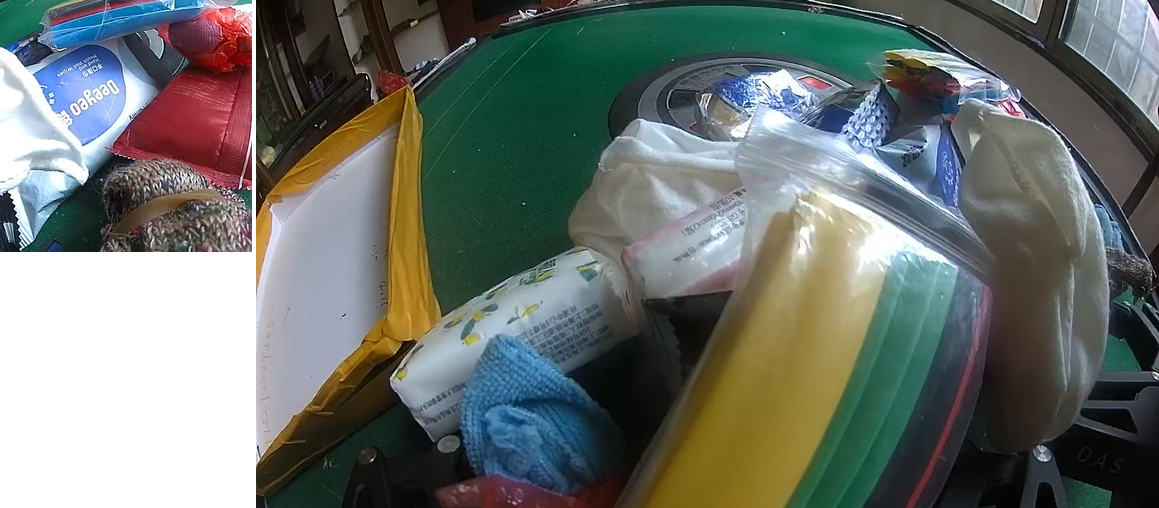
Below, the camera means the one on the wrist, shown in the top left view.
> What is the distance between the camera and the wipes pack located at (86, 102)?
0.13 metres
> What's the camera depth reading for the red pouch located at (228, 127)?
0.10 metres
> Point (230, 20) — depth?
0.13 metres
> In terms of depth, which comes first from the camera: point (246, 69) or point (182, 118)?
Point (182, 118)
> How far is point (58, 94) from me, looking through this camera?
0.12 metres
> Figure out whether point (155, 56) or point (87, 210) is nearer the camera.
Point (87, 210)
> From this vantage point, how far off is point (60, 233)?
0.12 metres
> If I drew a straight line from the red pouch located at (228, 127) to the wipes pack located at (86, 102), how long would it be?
0.07 metres
